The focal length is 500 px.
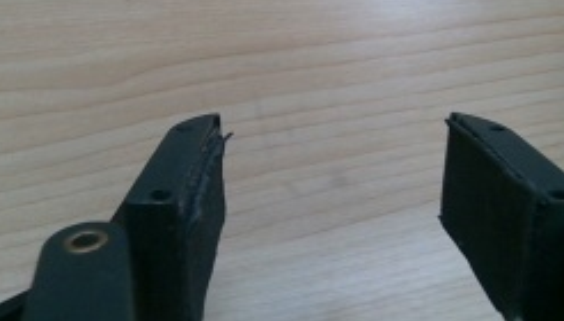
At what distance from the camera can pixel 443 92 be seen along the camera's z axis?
193mm

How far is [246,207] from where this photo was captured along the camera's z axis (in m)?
0.160

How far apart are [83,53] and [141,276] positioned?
0.439 ft

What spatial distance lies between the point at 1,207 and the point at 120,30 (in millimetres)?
79

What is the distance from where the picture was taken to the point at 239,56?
7.52 inches

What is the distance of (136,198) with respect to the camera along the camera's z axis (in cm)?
7.3

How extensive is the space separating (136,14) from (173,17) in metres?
0.015

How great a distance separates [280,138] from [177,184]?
9.9cm

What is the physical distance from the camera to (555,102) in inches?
7.76

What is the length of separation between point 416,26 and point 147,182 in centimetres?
16.6

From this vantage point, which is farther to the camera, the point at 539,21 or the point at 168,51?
the point at 539,21

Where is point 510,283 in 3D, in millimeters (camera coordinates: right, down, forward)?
(36, 19, 79)

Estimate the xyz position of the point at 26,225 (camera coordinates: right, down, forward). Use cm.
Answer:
(-7.6, 1.9, 14.9)

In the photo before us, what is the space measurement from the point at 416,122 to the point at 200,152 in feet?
0.383

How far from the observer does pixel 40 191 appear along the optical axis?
0.155 metres

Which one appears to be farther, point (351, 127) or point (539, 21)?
point (539, 21)

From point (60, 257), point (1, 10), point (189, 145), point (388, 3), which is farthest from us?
point (388, 3)

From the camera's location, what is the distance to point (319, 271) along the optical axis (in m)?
0.152

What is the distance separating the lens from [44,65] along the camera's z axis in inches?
7.05

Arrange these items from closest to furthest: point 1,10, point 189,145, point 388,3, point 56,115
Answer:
point 189,145, point 56,115, point 1,10, point 388,3

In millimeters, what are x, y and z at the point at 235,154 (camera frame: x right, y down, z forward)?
(-16, -2, 169)

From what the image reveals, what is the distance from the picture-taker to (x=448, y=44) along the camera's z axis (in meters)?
0.207

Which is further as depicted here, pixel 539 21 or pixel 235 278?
pixel 539 21
